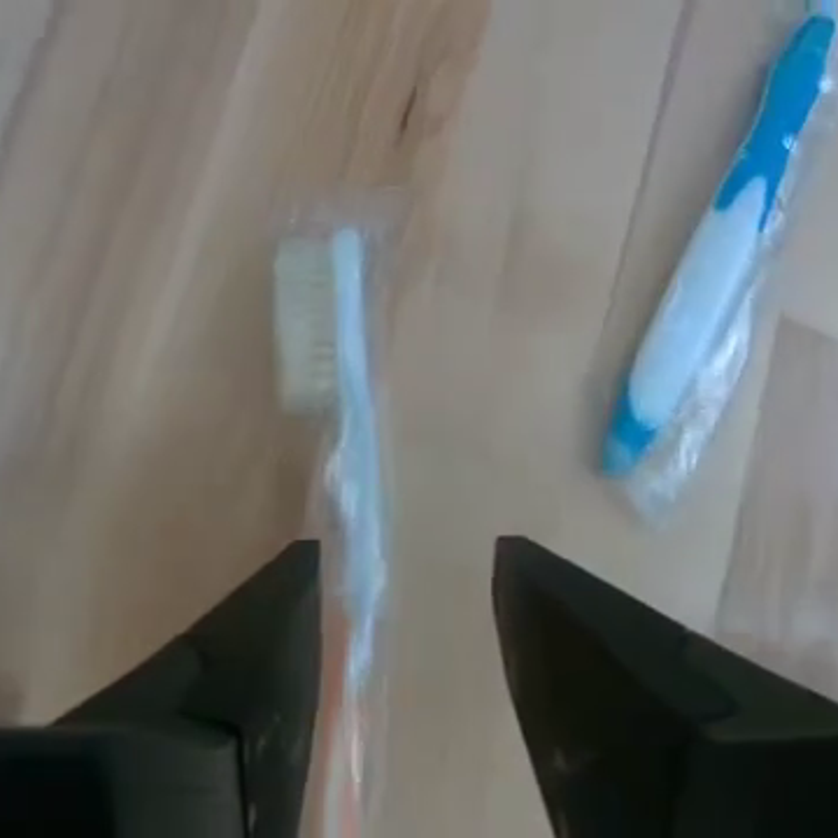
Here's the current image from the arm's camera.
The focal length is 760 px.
**Keeping the blue-and-white toothbrush seen at (x=715, y=257) where it is, which way must the wrapped toothbrush seen at (x=341, y=420) be moved to reach it, right or left?**
Right

**If the robot picked up the blue-and-white toothbrush seen at (x=715, y=257) and carried it over to the wrapped toothbrush seen at (x=341, y=420), would it move up or down in the image?**
Down

**Picture the gripper moving 100 mm forward the way it points: would its fingertips end up past the blue-and-white toothbrush seen at (x=715, y=257)? True or false?**
True

